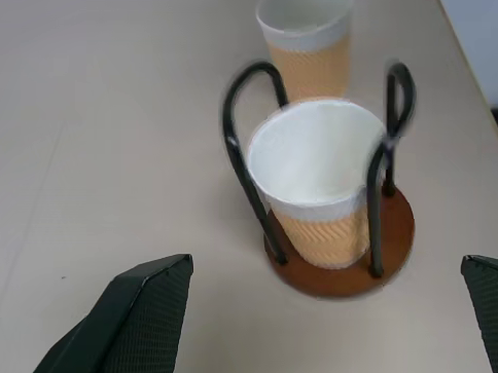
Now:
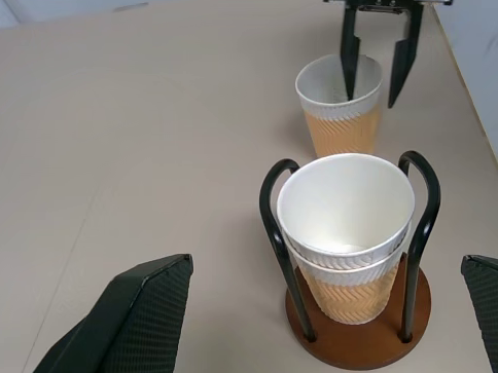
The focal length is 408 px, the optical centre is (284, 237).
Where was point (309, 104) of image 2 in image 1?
[272, 34]
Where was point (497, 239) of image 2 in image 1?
[480, 170]
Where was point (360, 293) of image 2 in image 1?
[336, 231]
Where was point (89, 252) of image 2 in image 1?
[50, 214]
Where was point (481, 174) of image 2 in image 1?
[462, 103]
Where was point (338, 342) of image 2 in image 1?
[317, 287]
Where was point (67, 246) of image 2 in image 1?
[26, 210]
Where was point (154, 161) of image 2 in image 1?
[114, 114]
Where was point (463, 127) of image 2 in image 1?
[442, 55]
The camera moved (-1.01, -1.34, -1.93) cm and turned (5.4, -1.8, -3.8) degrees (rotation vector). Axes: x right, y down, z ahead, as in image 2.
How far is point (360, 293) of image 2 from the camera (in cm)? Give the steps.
In image 1: (336, 231)
Lens distortion: small
Corrected for the turn = (336, 231) rotated by (-5.4, 1.8, 3.8) degrees = (348, 273)
Parallax in y = 273 − 293 = -20 px
Pixels from centre = 273 − 237 = 36 px
Depth = (focal length × move down − pixels from centre × move ahead) ÷ parallax = (408 × (-1.34) − 36 × (-1.93)) ÷ (-20) = (-546.72 − (-69.48)) ÷ (-20) = -477.24 ÷ (-20) = 23.9 cm
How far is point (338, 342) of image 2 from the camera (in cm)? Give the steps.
In image 1: (317, 287)
Lens distortion: small
Corrected for the turn = (317, 287) rotated by (-5.4, 1.8, 3.8) degrees = (326, 329)
Parallax in y = 329 − 342 = -13 px
Pixels from centre = 329 − 237 = 92 px
Depth = (focal length × move down − pixels from centre × move ahead) ÷ parallax = (408 × (-1.34) − 92 × (-1.93)) ÷ (-13) = (-546.72 − (-177.56)) ÷ (-13) = -369.16 ÷ (-13) = 28.4 cm
